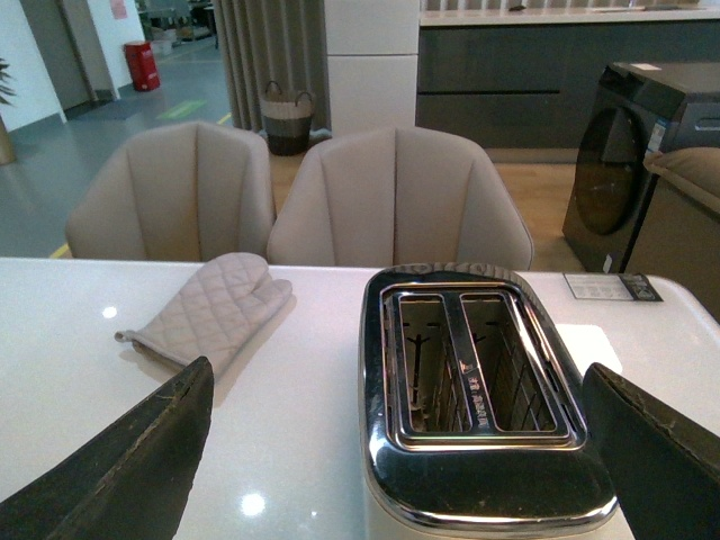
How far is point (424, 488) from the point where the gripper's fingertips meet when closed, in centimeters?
17.0

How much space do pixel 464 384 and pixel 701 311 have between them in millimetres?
583

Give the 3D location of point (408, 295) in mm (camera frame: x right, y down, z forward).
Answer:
(43, 18, 395)

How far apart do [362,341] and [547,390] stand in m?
0.14

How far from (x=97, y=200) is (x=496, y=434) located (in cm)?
96.4

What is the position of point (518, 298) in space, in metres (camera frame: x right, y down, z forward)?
(0.137, 0.020, 0.388)

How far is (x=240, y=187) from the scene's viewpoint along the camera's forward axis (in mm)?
939

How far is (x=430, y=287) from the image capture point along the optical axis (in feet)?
1.31

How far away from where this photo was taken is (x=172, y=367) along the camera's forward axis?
576 millimetres

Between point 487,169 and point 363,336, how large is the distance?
24.77 inches

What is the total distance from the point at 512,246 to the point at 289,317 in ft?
1.42

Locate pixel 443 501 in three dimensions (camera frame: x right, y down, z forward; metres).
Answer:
(0.044, 0.119, 0.235)

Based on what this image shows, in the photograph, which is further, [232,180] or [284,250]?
[232,180]

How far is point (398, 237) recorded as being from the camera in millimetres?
930

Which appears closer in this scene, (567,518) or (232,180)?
(567,518)

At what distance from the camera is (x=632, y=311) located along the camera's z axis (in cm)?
67.6

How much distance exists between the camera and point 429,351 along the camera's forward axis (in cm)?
41.2

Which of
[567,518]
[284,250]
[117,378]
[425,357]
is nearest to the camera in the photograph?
[567,518]

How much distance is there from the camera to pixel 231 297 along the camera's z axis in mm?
666

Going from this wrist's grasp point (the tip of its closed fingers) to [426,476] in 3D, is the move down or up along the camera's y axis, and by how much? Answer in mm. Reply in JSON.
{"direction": "down", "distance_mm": 89}

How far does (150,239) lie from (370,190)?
0.53m

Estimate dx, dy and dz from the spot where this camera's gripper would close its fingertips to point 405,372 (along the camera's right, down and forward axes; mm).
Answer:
(25, 47, 218)

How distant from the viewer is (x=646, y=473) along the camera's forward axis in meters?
0.08

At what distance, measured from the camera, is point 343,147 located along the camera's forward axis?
878 mm

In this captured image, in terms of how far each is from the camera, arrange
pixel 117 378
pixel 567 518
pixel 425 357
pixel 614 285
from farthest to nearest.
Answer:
1. pixel 614 285
2. pixel 117 378
3. pixel 425 357
4. pixel 567 518

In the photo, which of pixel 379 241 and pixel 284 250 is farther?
pixel 379 241

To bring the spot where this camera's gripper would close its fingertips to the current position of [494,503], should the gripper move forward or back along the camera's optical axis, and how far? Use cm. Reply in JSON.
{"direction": "forward", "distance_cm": 13.3}
